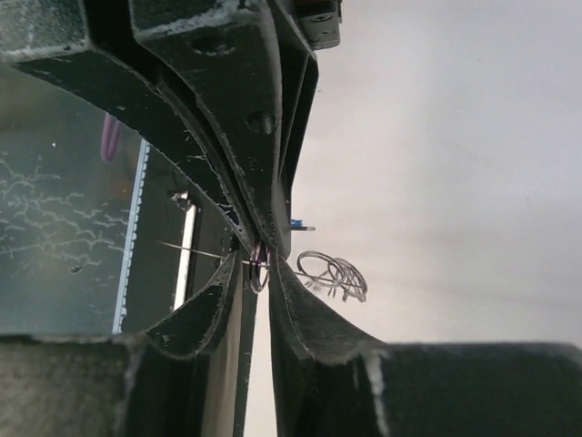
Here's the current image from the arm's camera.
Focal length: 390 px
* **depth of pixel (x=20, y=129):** 19.0 inches
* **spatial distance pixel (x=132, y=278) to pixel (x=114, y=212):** 3.3 inches
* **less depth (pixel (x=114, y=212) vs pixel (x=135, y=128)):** Pixel (x=135, y=128)
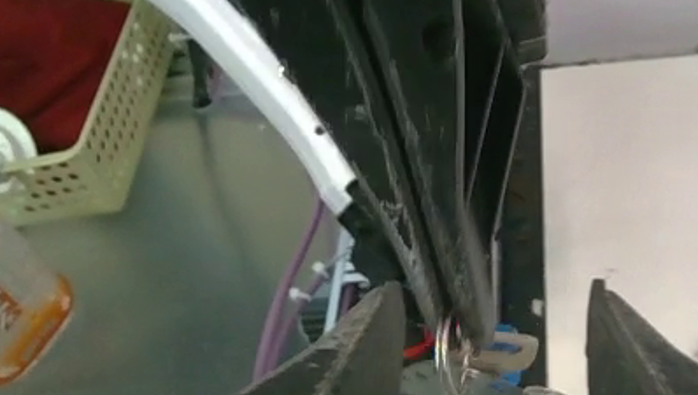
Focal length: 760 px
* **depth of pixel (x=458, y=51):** 6.4 inches
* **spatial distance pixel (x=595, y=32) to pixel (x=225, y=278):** 16.5 inches
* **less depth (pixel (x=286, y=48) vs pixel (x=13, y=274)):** Pixel (x=286, y=48)
